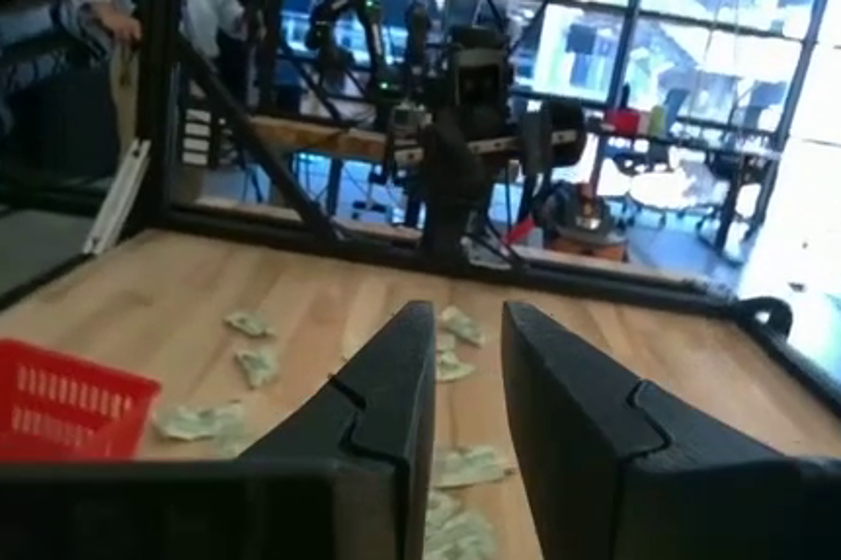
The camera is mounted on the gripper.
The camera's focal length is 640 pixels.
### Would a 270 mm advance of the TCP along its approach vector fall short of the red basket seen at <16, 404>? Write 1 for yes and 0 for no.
0

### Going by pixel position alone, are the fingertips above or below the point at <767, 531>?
above

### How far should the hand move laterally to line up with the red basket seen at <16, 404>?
left 247 mm

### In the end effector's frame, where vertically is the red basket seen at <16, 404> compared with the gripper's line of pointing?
down 171 mm

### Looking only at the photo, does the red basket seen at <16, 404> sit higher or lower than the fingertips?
lower

